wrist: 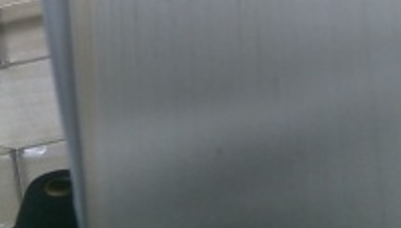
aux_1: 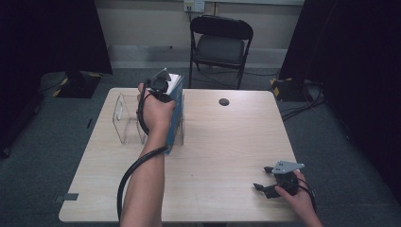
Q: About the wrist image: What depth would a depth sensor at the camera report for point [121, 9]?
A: 5.9 cm
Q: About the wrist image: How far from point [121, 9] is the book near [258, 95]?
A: 2.2 cm
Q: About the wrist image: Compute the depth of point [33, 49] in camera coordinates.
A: 28.1 cm
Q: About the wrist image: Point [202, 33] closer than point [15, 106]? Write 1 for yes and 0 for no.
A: 1
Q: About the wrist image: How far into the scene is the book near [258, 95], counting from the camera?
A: 6.0 cm
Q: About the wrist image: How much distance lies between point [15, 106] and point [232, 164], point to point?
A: 24.9 cm
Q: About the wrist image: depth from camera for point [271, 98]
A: 6.0 cm
